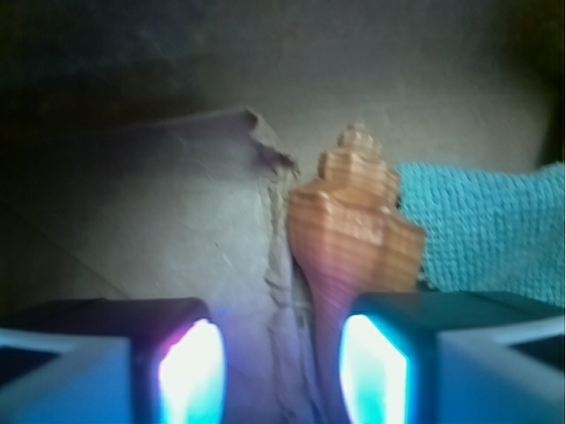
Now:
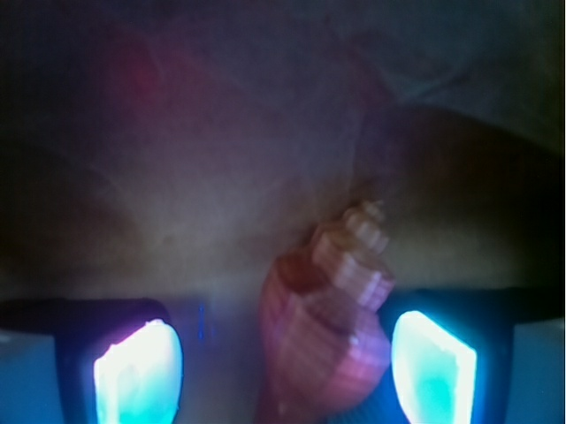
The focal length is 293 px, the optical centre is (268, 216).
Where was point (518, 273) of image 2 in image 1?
[527, 95]
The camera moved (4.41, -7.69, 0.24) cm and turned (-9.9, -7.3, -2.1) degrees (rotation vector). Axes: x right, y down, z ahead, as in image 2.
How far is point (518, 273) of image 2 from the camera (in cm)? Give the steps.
Same point in image 1: (527, 95)
Lens distortion: too large to triangulate
Estimated depth ≈ 7.9 cm
